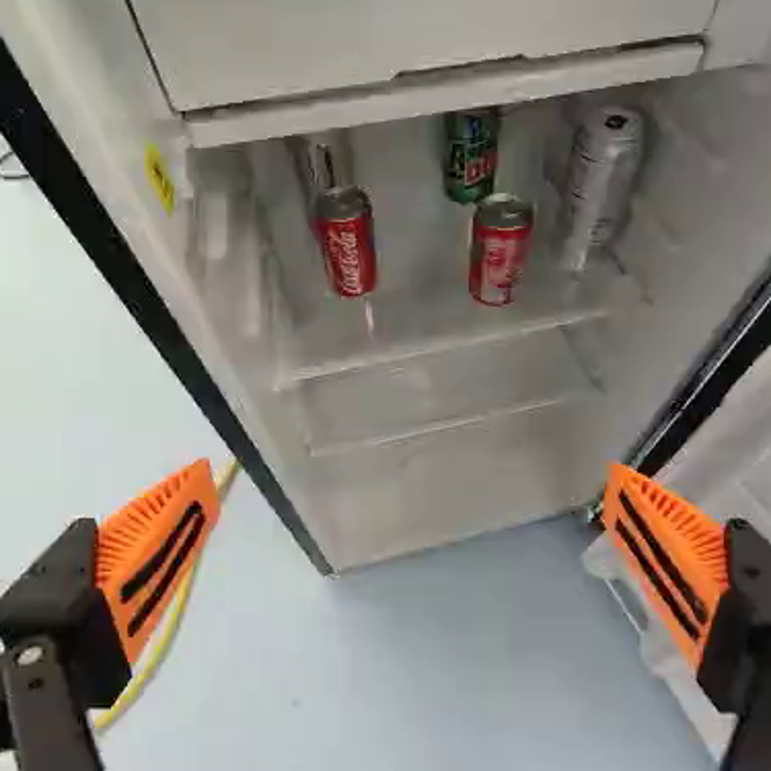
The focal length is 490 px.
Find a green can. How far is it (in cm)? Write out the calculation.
Pixel: (471, 159)
Edges: (443, 157), (496, 157)
Size in pixels = 496 - 443 = 53 px
Real size ≈ 6.4 cm
Depth = focal length * real size / size in pixels = 490 * 6.4 / 53 = 59.2 cm
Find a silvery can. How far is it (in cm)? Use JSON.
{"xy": [323, 163], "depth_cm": 51.0}
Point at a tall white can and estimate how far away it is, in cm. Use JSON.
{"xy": [603, 184], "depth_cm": 46.4}
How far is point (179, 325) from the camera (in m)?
0.292
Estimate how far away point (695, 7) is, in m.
0.297
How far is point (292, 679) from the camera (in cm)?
66.9
